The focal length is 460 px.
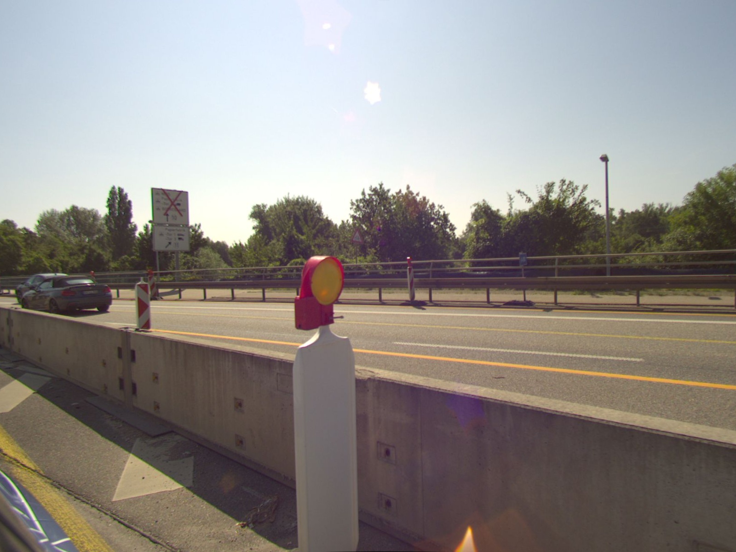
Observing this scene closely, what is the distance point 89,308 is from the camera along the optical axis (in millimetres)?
15786

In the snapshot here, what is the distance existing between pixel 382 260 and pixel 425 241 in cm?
359

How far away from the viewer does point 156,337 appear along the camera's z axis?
11.3m

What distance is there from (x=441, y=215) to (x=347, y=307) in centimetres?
1630

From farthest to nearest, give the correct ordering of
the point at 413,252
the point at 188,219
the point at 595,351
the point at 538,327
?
the point at 188,219 > the point at 413,252 > the point at 538,327 > the point at 595,351

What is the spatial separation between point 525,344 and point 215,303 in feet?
55.9

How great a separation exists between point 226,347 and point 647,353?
7.52m

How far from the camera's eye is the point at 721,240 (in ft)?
46.2

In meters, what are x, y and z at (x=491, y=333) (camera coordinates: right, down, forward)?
(2.57, 1.15, 9.37)

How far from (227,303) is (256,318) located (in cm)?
739

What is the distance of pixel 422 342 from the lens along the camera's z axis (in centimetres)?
872

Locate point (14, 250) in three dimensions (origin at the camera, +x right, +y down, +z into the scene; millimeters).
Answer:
(-44235, -3136, 59505)

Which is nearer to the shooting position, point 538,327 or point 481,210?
point 538,327

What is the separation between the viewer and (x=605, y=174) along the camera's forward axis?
15442mm

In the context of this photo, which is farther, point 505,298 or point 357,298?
point 357,298

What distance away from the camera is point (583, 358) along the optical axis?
21.6 ft

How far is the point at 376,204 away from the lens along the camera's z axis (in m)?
32.4

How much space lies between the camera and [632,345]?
292 inches

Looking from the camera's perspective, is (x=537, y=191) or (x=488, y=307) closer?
(x=488, y=307)

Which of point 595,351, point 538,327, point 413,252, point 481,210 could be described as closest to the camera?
point 595,351

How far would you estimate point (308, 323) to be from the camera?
41.8 feet

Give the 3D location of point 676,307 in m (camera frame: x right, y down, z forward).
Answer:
(7.72, 0.78, 11.16)

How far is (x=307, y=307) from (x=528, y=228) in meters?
8.98
